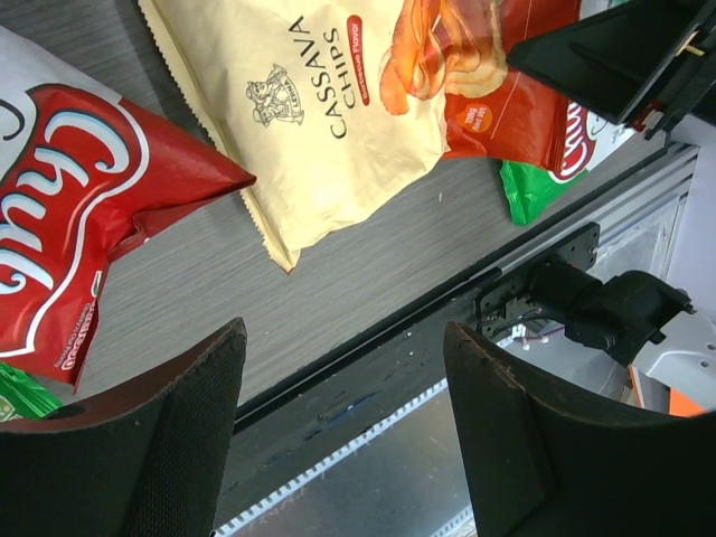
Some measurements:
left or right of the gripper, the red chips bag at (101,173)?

left

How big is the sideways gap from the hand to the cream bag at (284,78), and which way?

left: 34 mm

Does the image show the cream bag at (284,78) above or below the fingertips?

above

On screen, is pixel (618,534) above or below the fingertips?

below

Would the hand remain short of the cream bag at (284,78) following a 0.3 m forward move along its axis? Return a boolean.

false

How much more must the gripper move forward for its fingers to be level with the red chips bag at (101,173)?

approx. 86 mm

